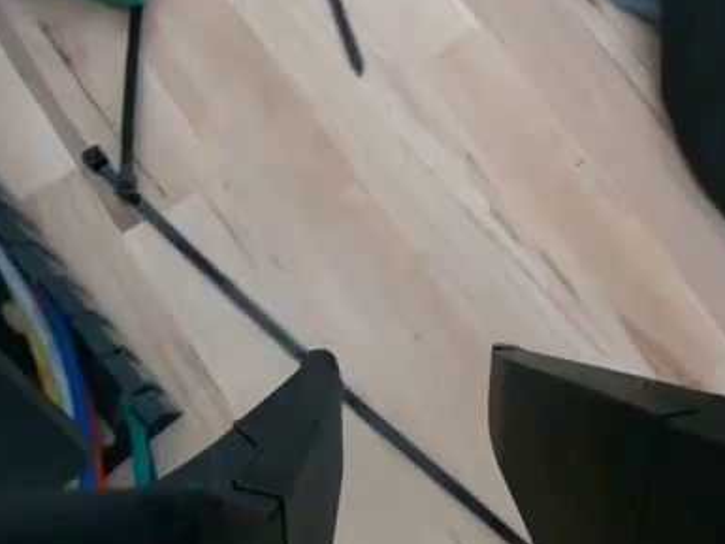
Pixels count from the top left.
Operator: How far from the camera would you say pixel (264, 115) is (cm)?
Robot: 24.6
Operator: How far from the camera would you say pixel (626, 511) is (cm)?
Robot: 6.8
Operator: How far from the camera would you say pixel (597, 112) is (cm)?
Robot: 26.7
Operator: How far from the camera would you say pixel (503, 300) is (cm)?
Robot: 24.1
